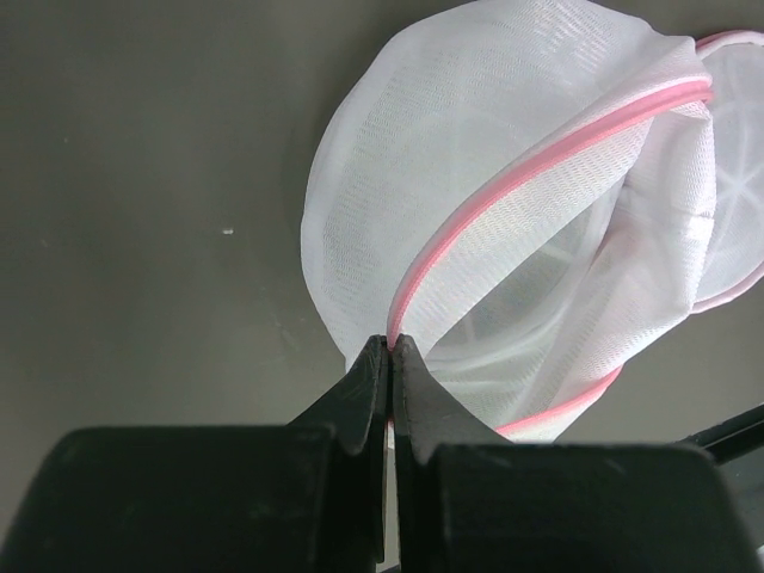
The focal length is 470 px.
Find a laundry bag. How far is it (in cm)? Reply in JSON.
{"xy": [510, 199], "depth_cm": 15.5}
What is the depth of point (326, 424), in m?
0.078
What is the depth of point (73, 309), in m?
0.190
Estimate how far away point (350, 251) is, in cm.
18.5
